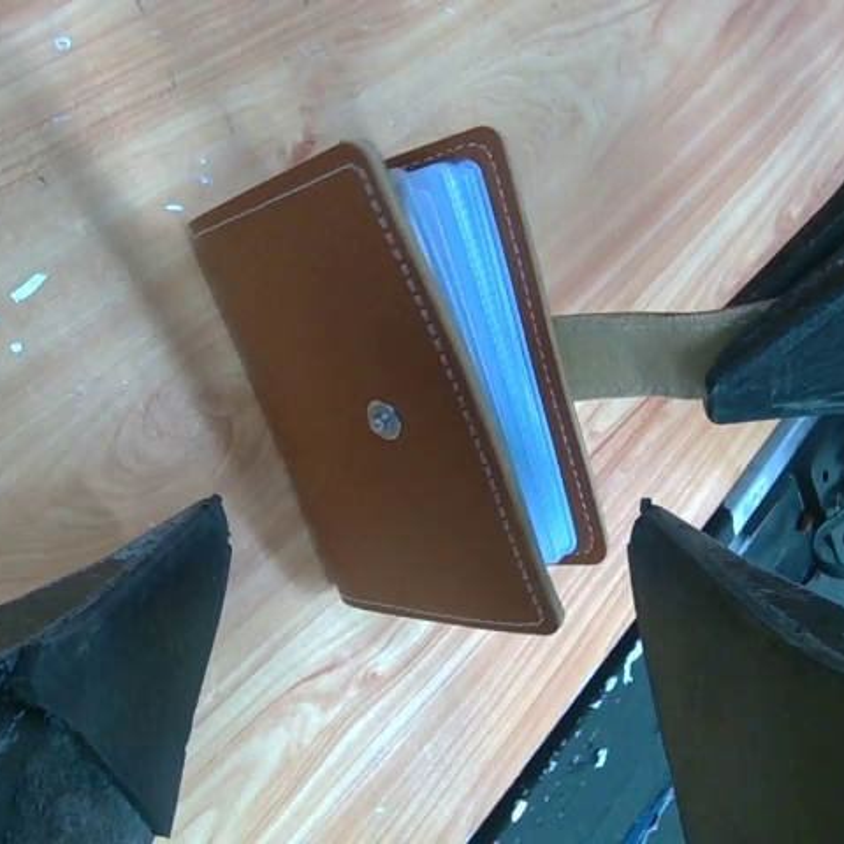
### How far forward until the jaws are level with the card holder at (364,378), in m?
0.027 meters

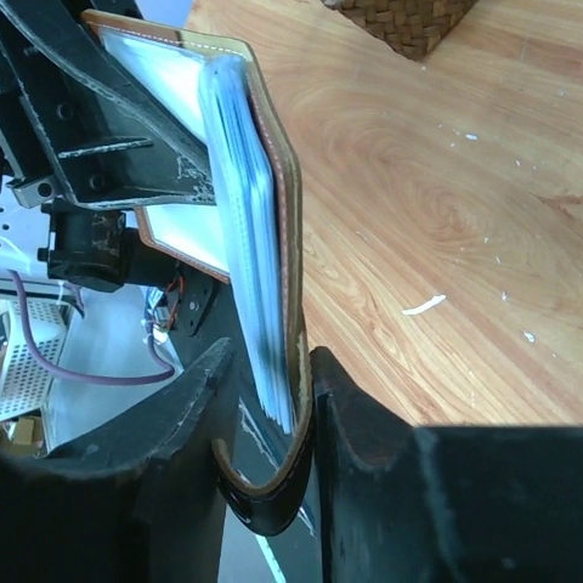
### How far forward until the jaws are level with the basket at (409,23), in m?
0.251 meters

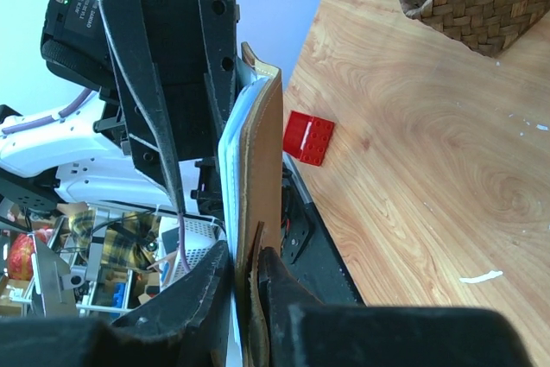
### How far forward until the jaws are level with the basket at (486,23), in m?
0.179 meters

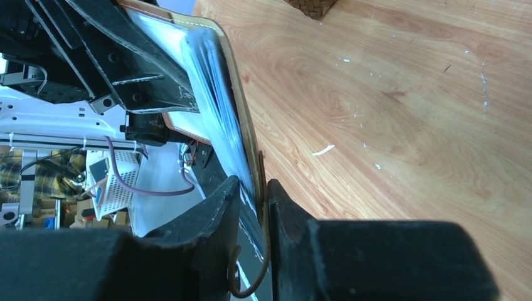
### How far forward until the jaws are level with the leather cover at (191,22), in m?
0.051 meters

